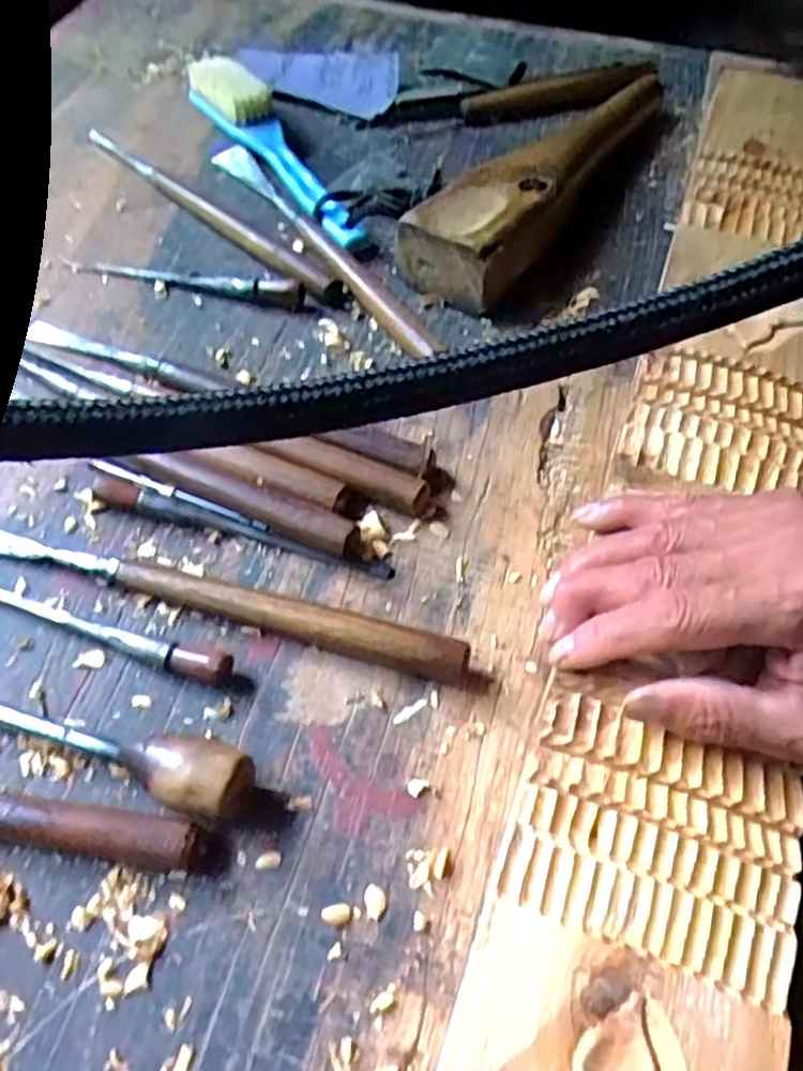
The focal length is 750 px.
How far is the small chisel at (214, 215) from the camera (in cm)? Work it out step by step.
Opposite edges: (90, 141), (340, 294)
Actual span ≈ 19.4 cm
Span in pixels = √((340 - 90)² + (294 - 141)²) = 293 px
Depth = focal length · actual span / span in pixels = 750 · 19.4 / 293 = 49.7 cm
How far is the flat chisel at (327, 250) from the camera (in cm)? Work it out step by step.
Opposite edges: (224, 150), (432, 355)
Actual span ≈ 18.7 cm
Span in pixels = √((432 - 224)² + (355 - 150)²) = 292 px
Depth = focal length · actual span / span in pixels = 750 · 18.7 / 292 = 48.0 cm
